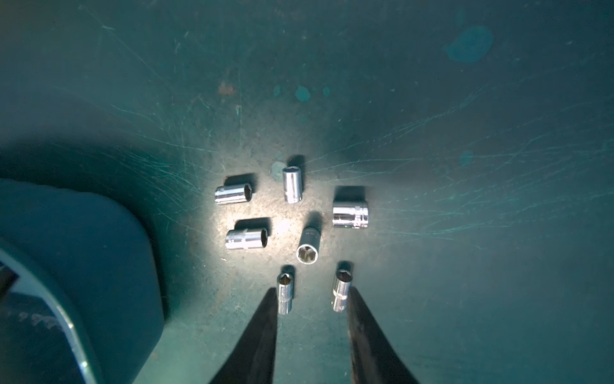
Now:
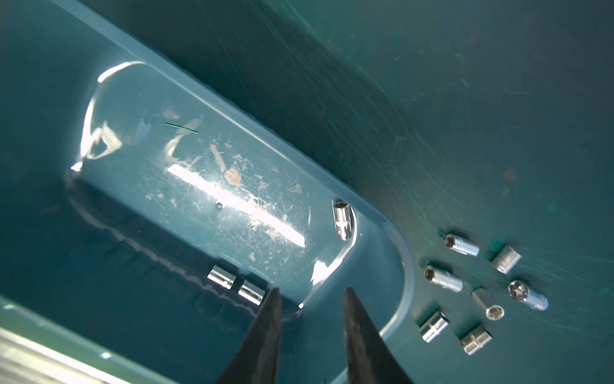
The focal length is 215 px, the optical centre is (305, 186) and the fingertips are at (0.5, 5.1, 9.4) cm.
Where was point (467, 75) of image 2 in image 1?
[104, 21]
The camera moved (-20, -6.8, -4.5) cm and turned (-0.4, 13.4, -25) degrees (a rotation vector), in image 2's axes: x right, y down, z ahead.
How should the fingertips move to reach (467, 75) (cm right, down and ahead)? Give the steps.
Same point in image 1: (104, 21)
Lens distortion: small
Corrected for the turn = (104, 21) rotated by (0.4, -13.4, 25) degrees = (109, -123)
Disparity in x = 109 − 467 = -358 px
Pixels from centre = 109 − 305 = -196 px
Depth = (focal length × move right − pixels from centre × move ahead) / disparity = (215 × (-20) − (-196) × (-4.5)) / (-358) = (-4300 − 882) / (-358) = -5182 / (-358) = 14.5 cm
Right of the camera ≈ 10.9 cm
Down from the camera ≈ -6.9 cm
Offset = (right, down, depth) − fingertips = (10.9, -6.9, 14.5) − (0.5, 5.1, 9.4) = (10.4, -12.0, 5.1) cm
Would the fingertips close on that exact spot? no
